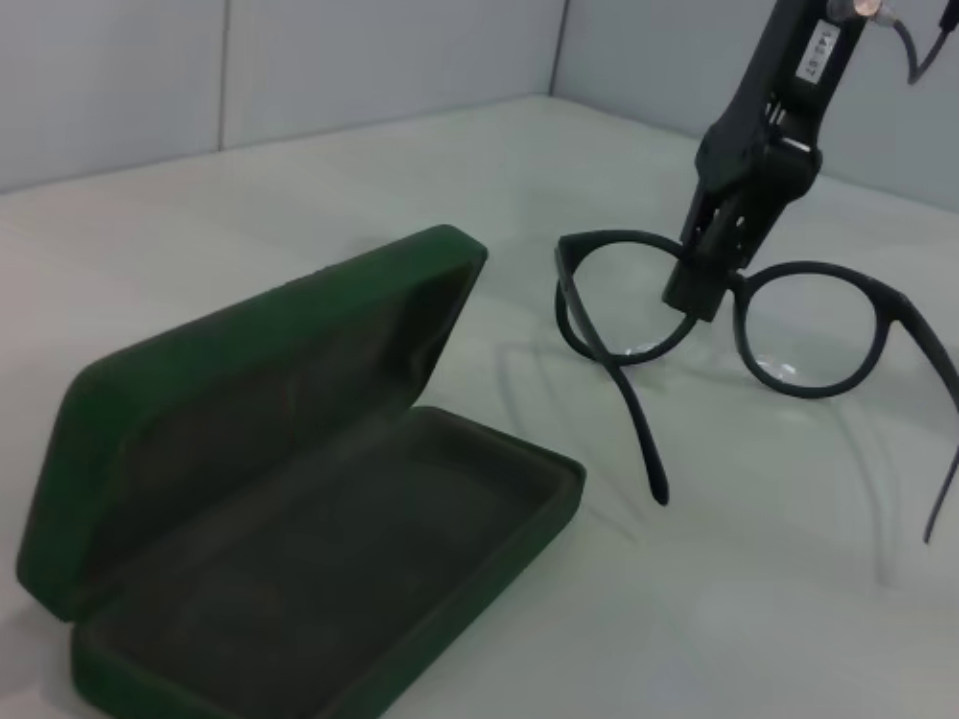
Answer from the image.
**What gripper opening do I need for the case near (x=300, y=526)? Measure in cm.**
9.9 centimetres

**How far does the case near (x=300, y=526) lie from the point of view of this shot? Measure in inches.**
12.5 inches

